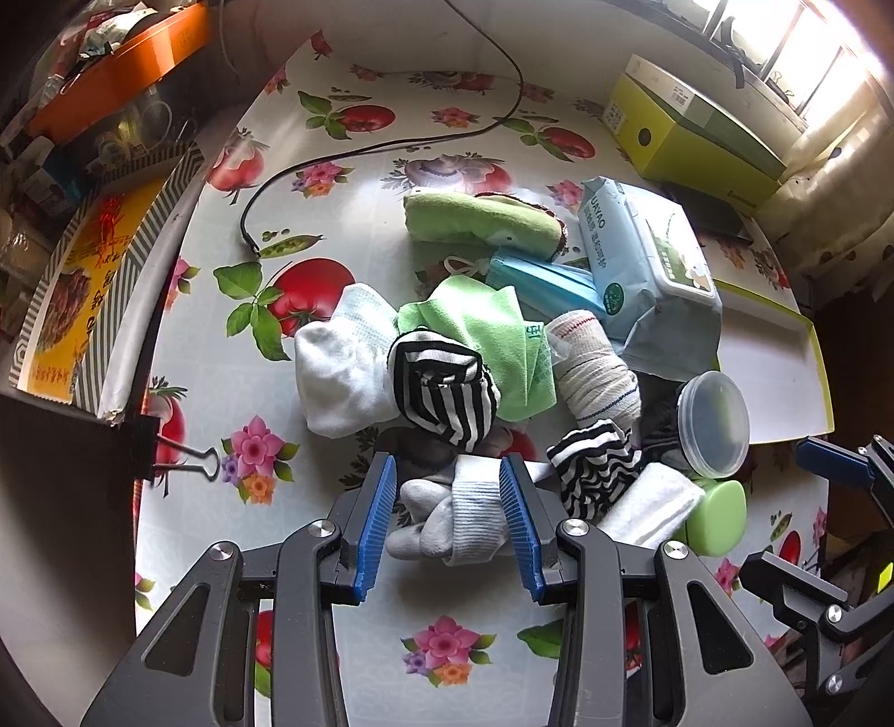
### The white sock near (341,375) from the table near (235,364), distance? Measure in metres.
0.104 metres

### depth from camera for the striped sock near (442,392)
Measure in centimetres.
I'd estimate 16.8 centimetres.

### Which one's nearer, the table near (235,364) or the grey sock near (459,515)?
The grey sock is the nearer one.

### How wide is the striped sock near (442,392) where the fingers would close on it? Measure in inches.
It's about 2.7 inches across.

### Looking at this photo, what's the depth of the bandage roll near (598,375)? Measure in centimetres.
I'd say 18.7 centimetres.

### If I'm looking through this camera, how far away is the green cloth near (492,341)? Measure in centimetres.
19.3 centimetres, roughly.

